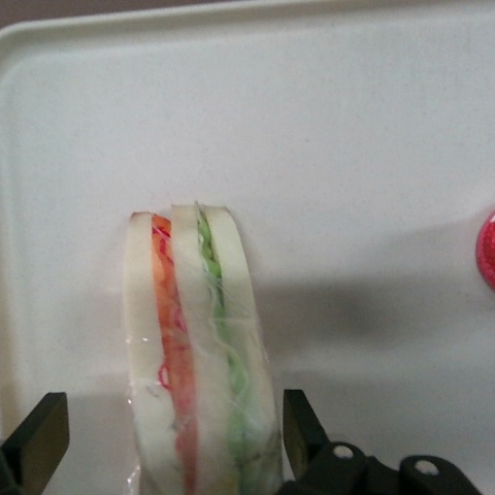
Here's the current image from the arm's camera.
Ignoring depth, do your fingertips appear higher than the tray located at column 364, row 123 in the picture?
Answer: no
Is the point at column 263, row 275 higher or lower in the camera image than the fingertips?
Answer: higher
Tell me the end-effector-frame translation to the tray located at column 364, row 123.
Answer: right by 8.6cm, then up by 10.7cm, then forward by 3.5cm
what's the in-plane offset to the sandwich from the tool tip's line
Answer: right by 1.0cm, then up by 2.3cm
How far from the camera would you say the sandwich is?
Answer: 13.6cm
